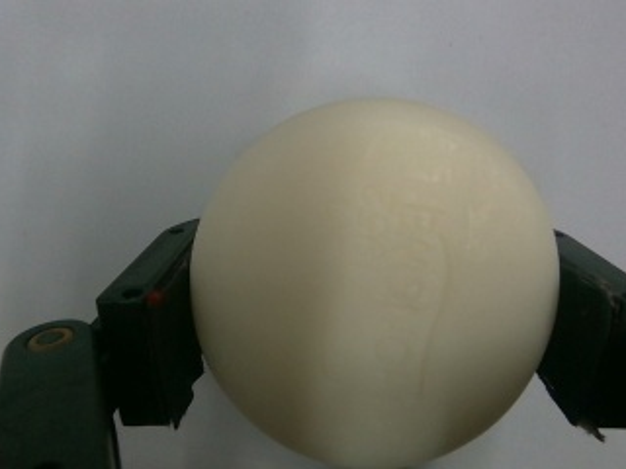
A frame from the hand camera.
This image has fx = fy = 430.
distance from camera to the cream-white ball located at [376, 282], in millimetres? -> 65
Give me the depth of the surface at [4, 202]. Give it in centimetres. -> 10.9
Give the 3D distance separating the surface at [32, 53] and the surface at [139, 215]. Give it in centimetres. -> 4.8
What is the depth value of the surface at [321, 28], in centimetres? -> 10.4
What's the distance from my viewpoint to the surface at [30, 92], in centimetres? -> 10.7
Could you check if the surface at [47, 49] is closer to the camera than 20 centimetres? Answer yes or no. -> yes
